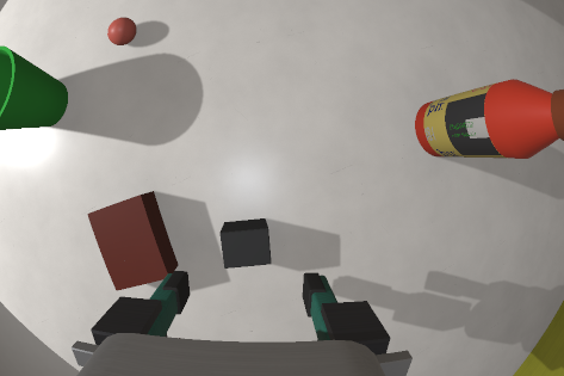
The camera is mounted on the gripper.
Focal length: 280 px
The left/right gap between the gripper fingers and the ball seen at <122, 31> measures 10.5 cm left.
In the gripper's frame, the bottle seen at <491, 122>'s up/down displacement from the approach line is 10.6 cm up.
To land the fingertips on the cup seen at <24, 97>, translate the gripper 16.3 cm left, 13.0 cm up and 0.5 cm forward.
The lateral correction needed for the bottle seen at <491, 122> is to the right.
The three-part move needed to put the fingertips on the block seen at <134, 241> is 8.9 cm left, 1.3 cm up and 4.1 cm forward.
